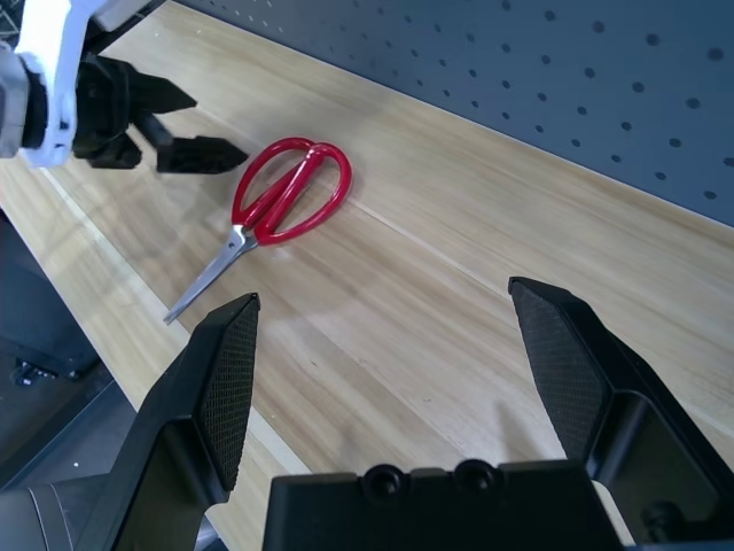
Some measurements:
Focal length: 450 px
Q: How much depth separates point (415, 23) from point (53, 416)?
A: 690 millimeters
B: 161 millimeters
C: 333 millimeters
D: 78 millimeters
A: A
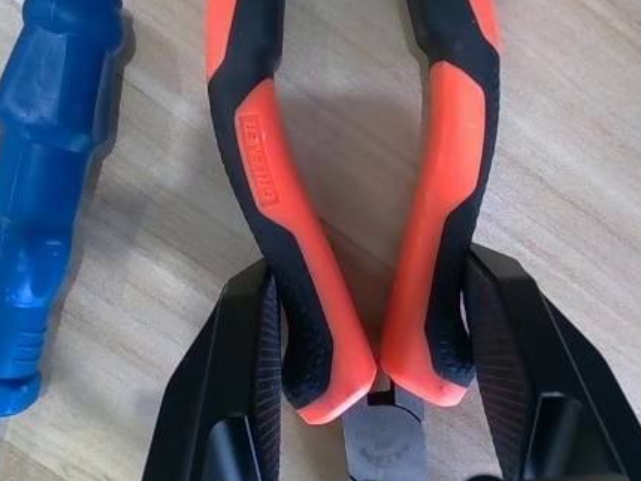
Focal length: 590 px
Q: How much depth separates point (549, 387) from the pliers located at (444, 154)?
A: 34 millimeters
B: 156 millimeters
C: 73 millimeters
D: 333 millimeters
A: A
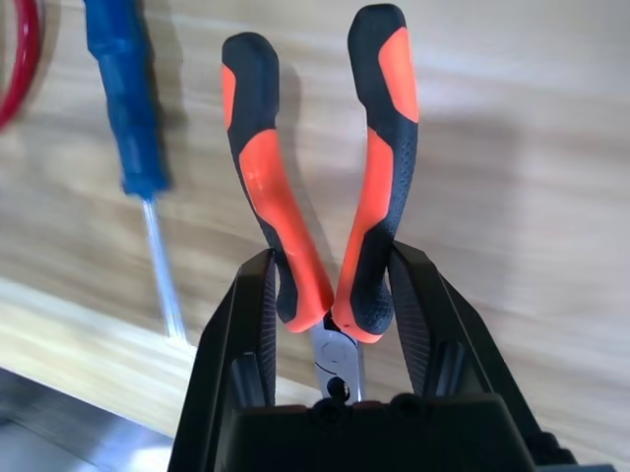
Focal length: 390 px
Q: How much depth separates the orange-and-black pliers located at (294, 216) from point (150, 317)?
A: 43 millimeters
B: 29 millimeters
C: 64 millimeters
D: 19 millimeters
A: C
